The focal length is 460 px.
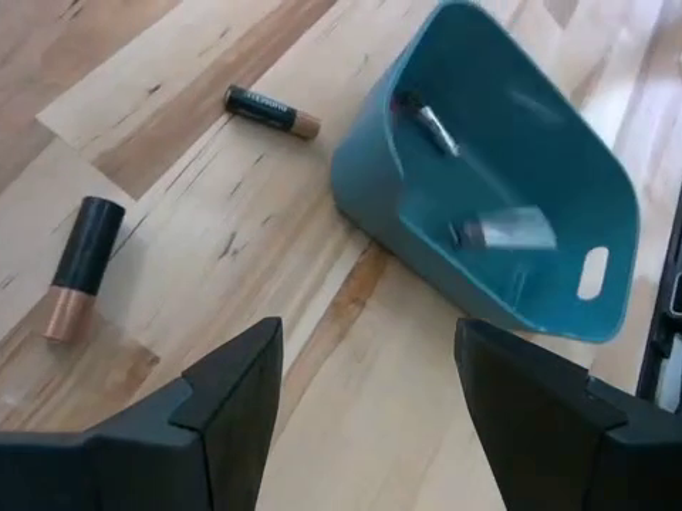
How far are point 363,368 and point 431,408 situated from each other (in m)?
0.045

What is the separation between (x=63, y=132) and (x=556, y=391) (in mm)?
176

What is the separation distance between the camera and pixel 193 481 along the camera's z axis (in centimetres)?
5.4

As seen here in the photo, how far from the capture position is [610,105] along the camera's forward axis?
14.82 inches

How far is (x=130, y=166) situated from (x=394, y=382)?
0.491 feet

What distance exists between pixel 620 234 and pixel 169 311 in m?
0.224

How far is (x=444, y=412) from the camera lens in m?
0.233

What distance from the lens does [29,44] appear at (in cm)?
16.4

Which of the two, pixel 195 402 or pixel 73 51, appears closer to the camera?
pixel 195 402

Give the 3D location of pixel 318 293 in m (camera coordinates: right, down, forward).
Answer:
(-0.010, 0.017, 0.208)

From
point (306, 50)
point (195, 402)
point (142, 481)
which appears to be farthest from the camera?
point (306, 50)

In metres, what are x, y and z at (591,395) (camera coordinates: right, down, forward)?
(0.037, 0.021, 0.068)

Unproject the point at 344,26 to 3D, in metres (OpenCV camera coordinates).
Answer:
(0.002, -0.121, 0.243)

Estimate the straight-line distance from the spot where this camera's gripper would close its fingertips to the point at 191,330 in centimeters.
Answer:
9.4

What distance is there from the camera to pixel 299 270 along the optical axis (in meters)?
0.204

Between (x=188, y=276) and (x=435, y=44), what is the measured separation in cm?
15.7

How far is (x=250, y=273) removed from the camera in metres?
0.193

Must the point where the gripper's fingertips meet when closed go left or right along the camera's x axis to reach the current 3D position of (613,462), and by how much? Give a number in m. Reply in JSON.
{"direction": "right", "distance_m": 0.025}

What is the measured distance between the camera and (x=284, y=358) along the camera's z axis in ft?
0.637

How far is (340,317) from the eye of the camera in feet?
0.693

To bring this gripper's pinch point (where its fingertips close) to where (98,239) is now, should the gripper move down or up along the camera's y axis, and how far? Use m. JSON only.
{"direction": "up", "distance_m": 0.026}

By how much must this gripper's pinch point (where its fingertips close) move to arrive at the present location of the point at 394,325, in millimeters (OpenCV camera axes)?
(18, 14, 117)

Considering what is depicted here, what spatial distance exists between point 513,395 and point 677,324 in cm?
34.3

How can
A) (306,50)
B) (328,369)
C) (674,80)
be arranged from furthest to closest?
1. (674,80)
2. (306,50)
3. (328,369)

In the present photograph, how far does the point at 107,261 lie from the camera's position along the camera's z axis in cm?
15.8

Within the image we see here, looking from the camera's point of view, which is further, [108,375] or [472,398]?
[108,375]
